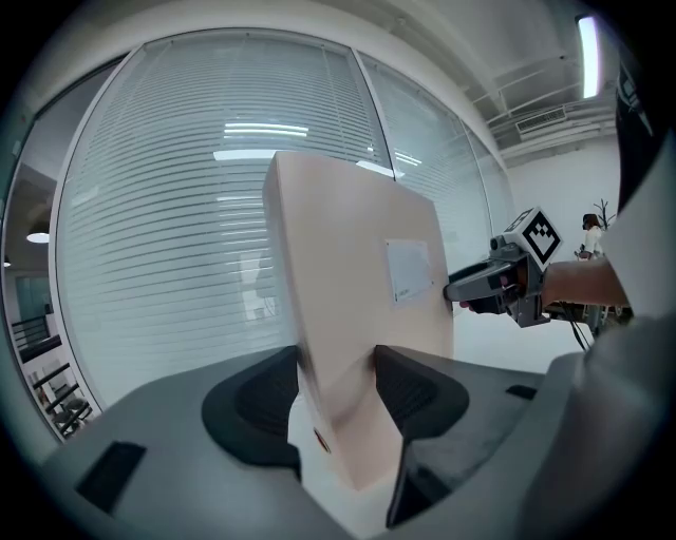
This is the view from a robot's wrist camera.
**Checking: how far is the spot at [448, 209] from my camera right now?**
67.9 cm

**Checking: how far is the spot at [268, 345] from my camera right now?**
34.1 cm

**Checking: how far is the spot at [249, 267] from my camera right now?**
32.7 cm

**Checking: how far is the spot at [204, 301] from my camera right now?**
28.2 cm

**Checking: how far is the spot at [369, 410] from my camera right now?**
9.5 cm

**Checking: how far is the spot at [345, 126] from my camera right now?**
43.3 cm

